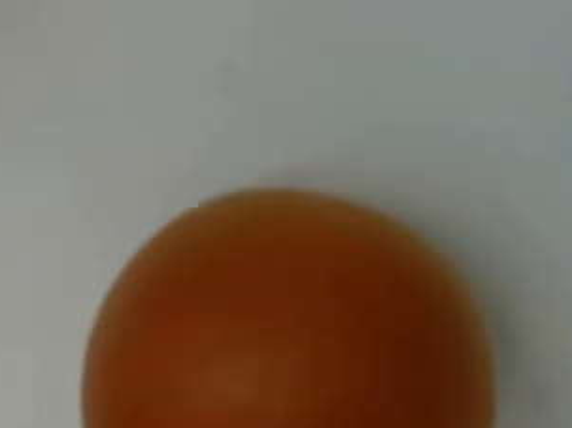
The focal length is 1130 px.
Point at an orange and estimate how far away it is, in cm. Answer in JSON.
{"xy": [291, 364], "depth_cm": 15.1}
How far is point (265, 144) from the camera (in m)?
0.204
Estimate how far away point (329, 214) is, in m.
0.170
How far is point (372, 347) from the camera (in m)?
0.156
